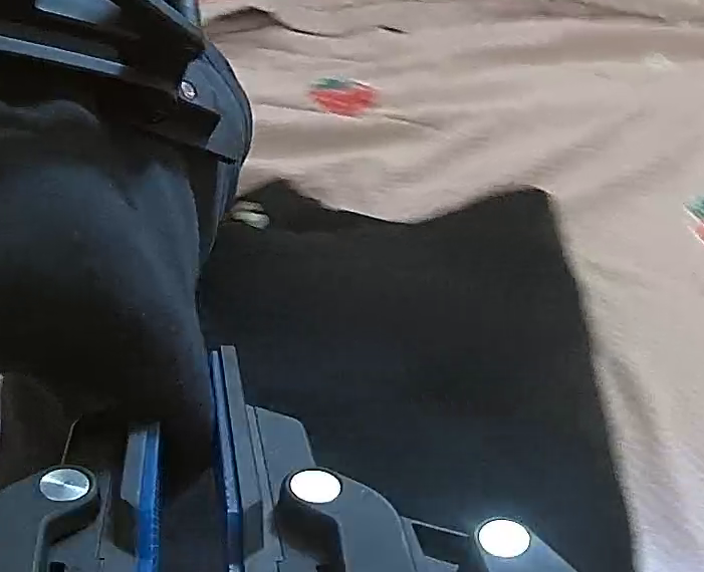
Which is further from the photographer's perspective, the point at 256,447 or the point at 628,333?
the point at 628,333

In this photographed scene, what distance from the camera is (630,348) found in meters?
0.265

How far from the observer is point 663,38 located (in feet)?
1.527

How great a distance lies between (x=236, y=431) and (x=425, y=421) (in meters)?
0.155

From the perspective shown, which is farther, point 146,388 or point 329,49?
point 329,49

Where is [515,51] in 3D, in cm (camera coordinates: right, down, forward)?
(14.2, -18.2, 46.6)

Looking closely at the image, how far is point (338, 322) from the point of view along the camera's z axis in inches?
11.09

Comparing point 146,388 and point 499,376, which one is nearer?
point 146,388

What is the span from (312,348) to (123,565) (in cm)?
20.3

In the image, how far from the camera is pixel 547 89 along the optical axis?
43.1 centimetres

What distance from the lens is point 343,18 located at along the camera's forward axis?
0.529 metres

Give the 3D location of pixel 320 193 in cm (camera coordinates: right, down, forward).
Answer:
(-1.8, -5.5, 36.4)

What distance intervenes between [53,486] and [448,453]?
0.176 m

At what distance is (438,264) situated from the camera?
29.8 cm

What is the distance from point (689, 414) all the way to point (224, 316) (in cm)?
21.9

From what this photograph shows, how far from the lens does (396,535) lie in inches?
2.97

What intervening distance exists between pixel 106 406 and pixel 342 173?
30.1 centimetres

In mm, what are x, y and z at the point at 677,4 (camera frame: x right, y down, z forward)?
(317, -235, 468)

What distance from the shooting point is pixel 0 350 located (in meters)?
0.085

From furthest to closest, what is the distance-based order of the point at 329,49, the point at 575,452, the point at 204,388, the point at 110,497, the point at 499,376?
the point at 329,49 > the point at 499,376 > the point at 575,452 > the point at 204,388 > the point at 110,497

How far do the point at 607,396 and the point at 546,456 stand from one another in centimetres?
4.8

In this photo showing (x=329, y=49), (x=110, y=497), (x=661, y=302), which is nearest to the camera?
(x=110, y=497)

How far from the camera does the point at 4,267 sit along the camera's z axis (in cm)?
7.9
